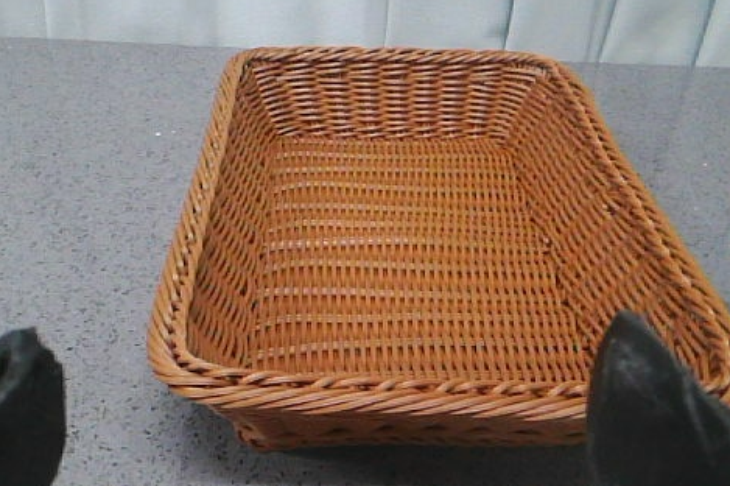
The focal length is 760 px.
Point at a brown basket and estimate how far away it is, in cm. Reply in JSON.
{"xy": [419, 229], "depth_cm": 46.8}
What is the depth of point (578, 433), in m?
0.322
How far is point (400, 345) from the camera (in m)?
0.384
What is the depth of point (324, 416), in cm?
28.7
